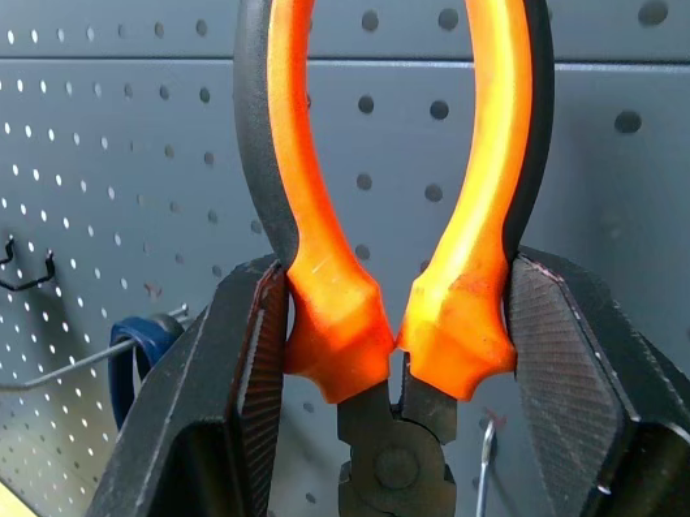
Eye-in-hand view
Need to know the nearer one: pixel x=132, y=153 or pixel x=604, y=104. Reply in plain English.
Pixel x=604, y=104 is closer.

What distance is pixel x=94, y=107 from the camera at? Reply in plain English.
Depth: 25.2 centimetres.

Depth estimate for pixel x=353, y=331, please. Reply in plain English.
It's 8.5 centimetres away.

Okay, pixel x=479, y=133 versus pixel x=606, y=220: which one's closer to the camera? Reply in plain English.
Pixel x=479, y=133 is nearer the lens.

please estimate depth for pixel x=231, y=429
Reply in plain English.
Its depth is about 6.2 centimetres.

